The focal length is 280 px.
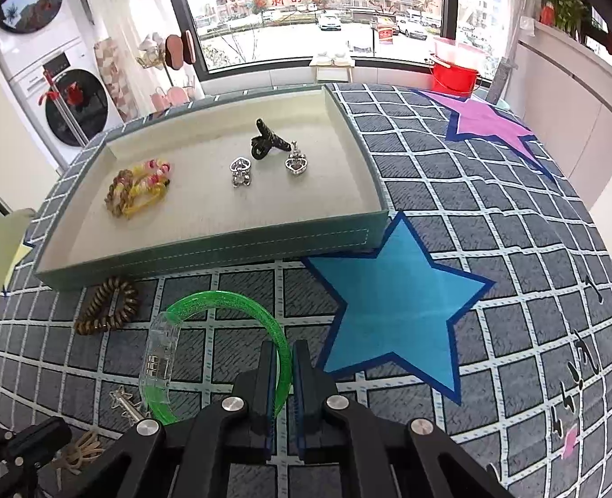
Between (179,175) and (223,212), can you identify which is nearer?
(223,212)

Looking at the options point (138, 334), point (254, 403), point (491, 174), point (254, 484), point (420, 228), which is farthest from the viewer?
point (491, 174)

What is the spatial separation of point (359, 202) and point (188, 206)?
0.458 feet

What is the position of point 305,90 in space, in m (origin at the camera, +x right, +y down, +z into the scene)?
(0.003, -0.181, 0.278)

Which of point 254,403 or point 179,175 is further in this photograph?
point 179,175

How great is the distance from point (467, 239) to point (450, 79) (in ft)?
5.67

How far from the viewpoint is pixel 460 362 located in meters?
0.13

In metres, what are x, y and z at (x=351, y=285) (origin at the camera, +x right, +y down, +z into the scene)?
(0.028, 0.022, 0.168)

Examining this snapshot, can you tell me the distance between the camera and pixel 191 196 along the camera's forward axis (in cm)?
22.4

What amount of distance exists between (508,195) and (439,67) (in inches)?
66.47

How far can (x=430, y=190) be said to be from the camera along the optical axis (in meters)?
0.21

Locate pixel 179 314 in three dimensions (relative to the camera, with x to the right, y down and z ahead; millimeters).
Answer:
(-64, 33, 128)

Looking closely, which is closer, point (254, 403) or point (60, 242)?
point (254, 403)

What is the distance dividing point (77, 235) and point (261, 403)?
10.87 inches

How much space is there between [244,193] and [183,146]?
12.9 centimetres

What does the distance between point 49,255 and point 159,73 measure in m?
1.81

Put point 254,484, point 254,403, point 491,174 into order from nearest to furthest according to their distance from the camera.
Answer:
point 254,403
point 254,484
point 491,174

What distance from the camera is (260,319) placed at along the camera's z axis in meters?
0.12

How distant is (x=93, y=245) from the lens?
205 millimetres

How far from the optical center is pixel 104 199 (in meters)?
0.24

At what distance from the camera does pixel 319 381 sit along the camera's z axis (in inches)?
3.39

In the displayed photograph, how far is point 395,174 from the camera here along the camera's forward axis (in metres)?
0.23

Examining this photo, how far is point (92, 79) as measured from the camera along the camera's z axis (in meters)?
1.04
